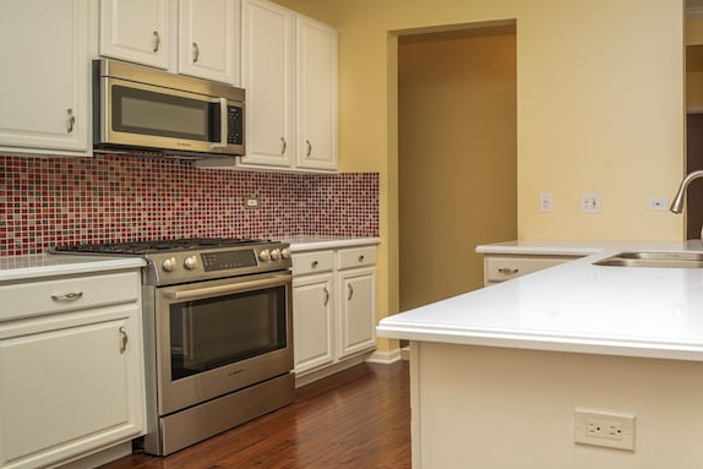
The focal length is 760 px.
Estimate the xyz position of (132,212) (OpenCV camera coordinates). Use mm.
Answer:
(-1070, -108, 3737)

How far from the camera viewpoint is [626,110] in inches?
167

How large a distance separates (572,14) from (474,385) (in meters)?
3.39

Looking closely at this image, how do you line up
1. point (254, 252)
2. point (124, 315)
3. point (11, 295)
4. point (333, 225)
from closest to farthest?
point (11, 295) → point (124, 315) → point (254, 252) → point (333, 225)

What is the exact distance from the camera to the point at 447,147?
596 centimetres

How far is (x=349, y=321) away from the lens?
4600 millimetres

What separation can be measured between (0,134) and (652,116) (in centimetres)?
325

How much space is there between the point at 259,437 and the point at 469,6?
2.86 metres

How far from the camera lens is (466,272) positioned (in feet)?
19.6

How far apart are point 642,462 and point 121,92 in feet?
8.31

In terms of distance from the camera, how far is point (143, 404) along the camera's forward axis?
3056 millimetres

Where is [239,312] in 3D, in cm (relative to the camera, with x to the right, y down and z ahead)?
(-52, 36, 351)

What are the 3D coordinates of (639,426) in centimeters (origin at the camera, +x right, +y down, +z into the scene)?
(52, 35, 138)

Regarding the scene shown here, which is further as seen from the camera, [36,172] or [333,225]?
[333,225]

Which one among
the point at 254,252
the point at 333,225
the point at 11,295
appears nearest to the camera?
the point at 11,295

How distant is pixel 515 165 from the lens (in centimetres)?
572

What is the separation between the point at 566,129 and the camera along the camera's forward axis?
439cm

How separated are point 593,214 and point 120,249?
8.51 ft

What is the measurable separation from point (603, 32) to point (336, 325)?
7.34ft

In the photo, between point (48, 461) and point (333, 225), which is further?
point (333, 225)

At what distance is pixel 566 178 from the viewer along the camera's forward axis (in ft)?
14.4

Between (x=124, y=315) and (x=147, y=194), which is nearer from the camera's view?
(x=124, y=315)

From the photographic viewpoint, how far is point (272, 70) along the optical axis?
14.0ft
